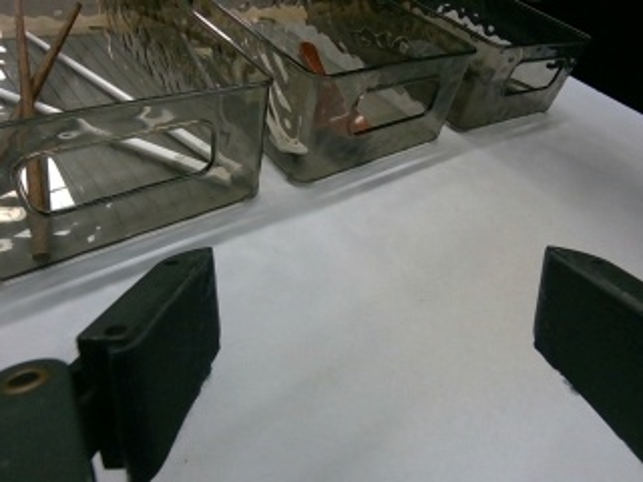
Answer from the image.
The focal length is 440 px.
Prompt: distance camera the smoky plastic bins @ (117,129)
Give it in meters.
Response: Somewhere near 0.184 m.

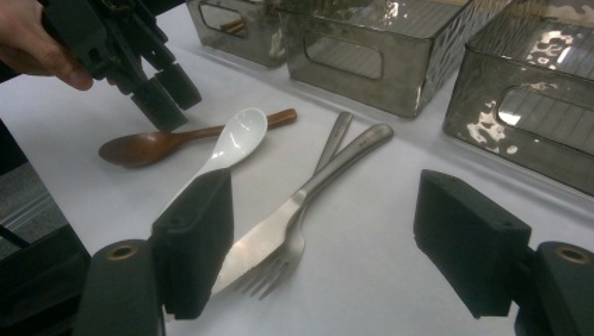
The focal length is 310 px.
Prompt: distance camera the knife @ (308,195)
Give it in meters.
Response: Somewhere near 0.221 m.

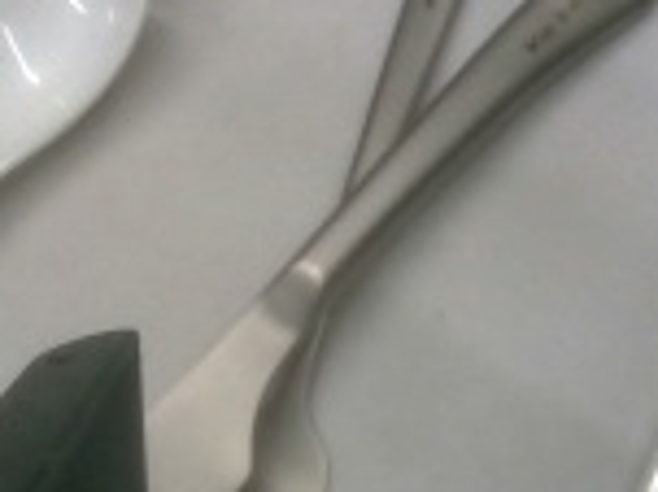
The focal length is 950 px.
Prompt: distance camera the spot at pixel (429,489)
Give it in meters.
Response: Somewhere near 0.167 m.

